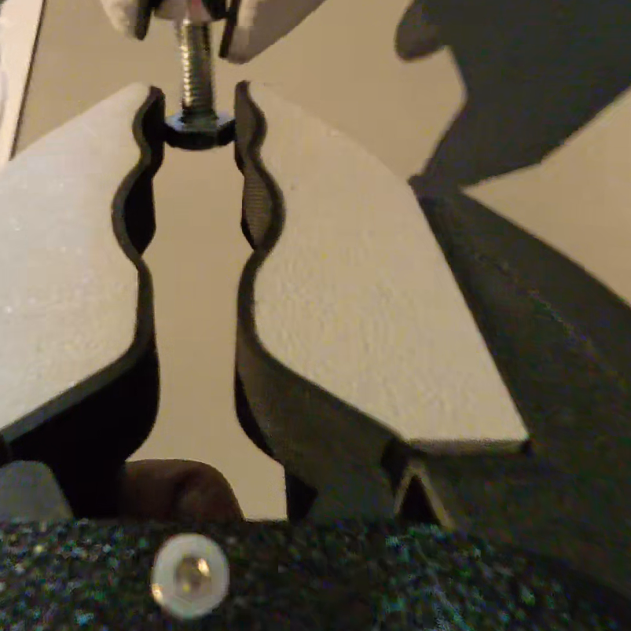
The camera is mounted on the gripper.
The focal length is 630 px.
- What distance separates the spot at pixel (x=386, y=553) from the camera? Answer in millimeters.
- The z-distance from the camera to the spot at pixel (x=386, y=553) is 60 mm.
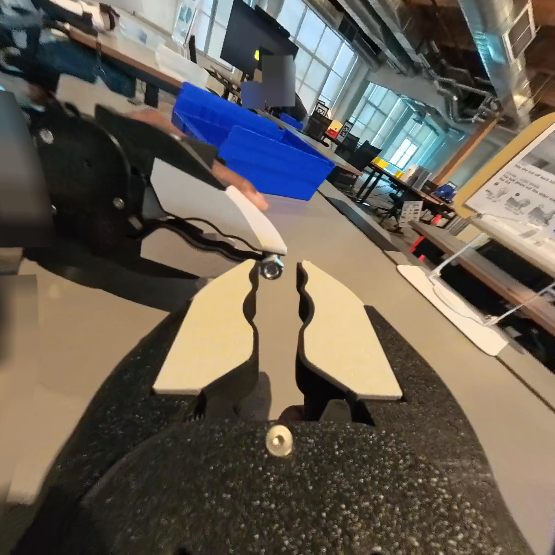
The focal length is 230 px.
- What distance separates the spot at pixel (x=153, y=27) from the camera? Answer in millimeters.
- The z-distance from the camera to the spot at pixel (x=153, y=27) is 4899 mm.
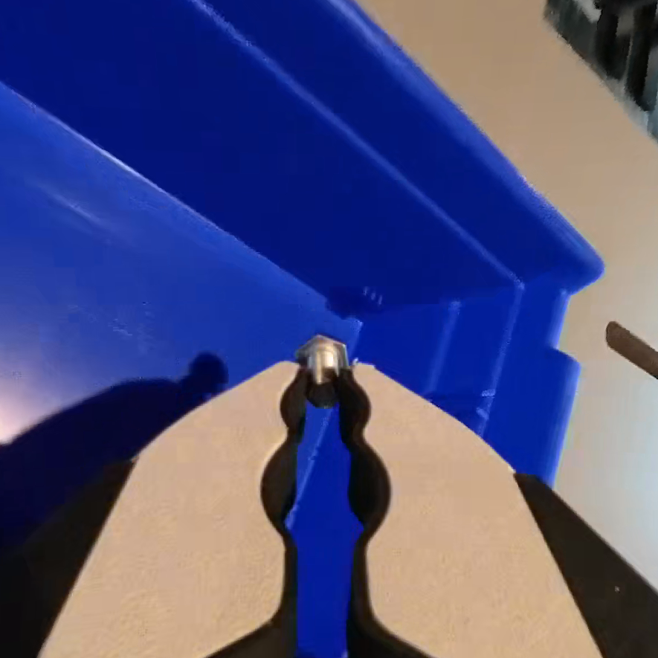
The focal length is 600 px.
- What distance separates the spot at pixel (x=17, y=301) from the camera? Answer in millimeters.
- The z-distance from the camera to the spot at pixel (x=17, y=301) is 186 mm.
